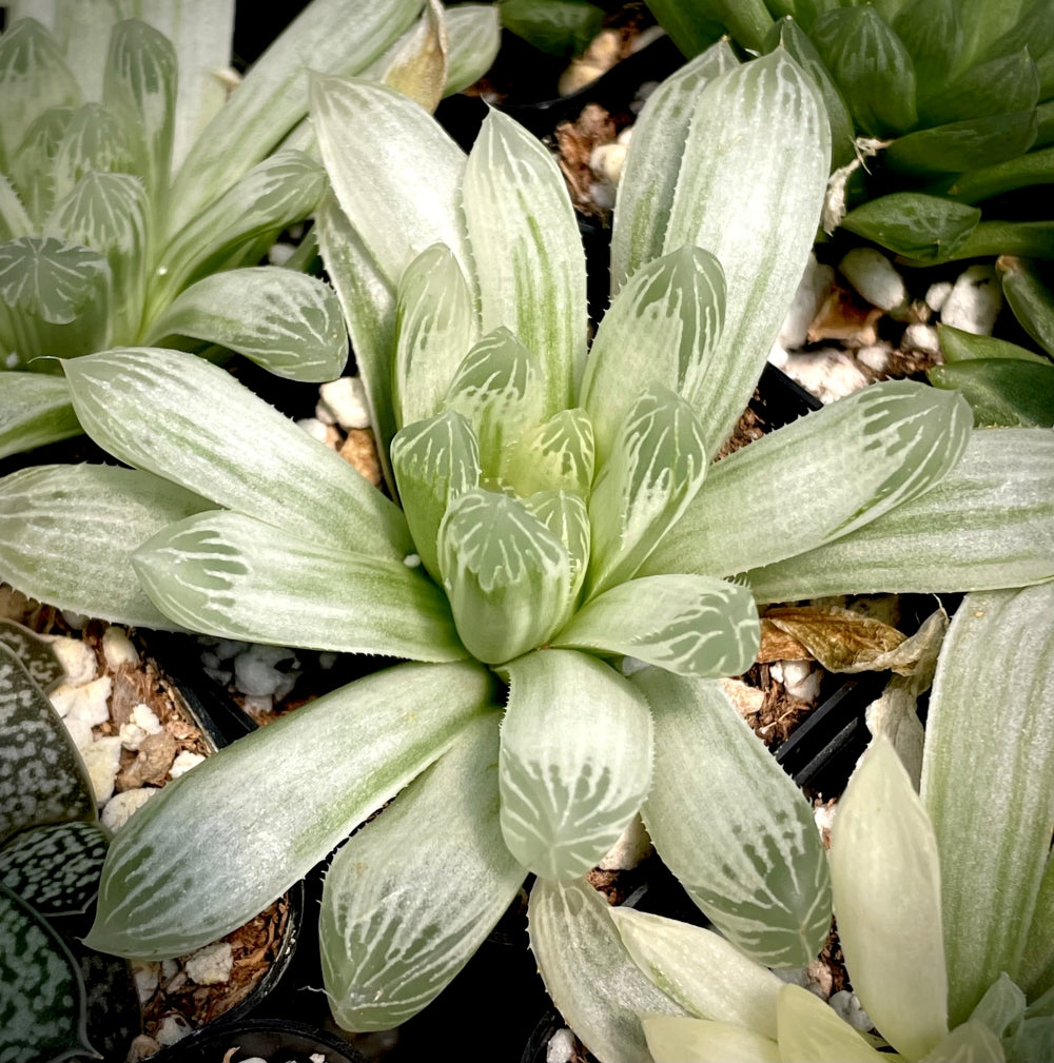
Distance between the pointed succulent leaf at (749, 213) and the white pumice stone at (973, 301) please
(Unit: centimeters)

4.6

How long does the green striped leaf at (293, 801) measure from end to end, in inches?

1.8

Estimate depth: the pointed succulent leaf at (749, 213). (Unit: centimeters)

18.2

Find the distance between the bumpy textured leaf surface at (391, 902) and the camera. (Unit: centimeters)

16.1

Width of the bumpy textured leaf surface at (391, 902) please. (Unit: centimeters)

1.6

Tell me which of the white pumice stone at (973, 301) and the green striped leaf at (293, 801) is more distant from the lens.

white pumice stone

